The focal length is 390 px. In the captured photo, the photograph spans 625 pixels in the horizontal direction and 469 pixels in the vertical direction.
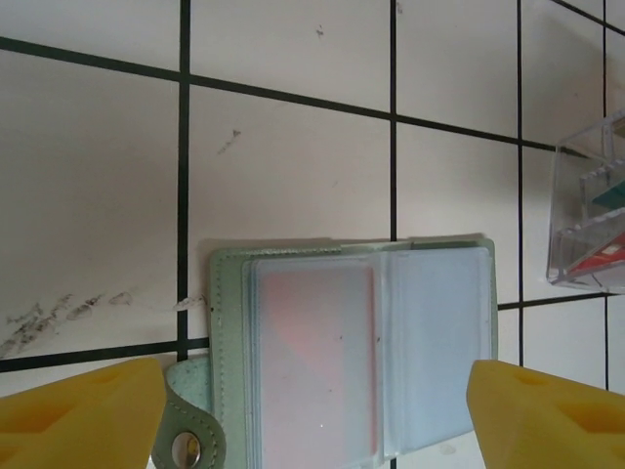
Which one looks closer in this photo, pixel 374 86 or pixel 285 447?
pixel 285 447

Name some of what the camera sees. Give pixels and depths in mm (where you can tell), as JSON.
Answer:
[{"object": "red credit card", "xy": [317, 361], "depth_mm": 166}, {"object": "teal card", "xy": [611, 196], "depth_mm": 228}, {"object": "small clear plastic tray", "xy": [591, 210]}]

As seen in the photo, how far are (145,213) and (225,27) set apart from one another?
0.079m

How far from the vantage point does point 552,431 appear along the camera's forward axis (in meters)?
0.063

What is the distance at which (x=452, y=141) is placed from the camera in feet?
0.684

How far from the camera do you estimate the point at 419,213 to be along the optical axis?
0.647 feet

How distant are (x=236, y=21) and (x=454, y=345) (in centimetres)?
18.3

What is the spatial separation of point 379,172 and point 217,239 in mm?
84

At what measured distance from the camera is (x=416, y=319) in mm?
191

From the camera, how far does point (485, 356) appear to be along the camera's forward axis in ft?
0.686

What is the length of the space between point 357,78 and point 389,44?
2.8cm

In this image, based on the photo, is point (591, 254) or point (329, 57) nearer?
point (329, 57)

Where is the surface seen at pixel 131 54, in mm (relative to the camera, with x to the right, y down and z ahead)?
(-63, -65, 135)

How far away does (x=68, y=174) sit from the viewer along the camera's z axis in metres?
0.126

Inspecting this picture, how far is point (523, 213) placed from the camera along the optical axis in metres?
0.237

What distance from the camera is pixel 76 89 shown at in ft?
0.419

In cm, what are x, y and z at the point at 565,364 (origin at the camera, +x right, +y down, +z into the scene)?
(17.1, 8.6, 25.6)
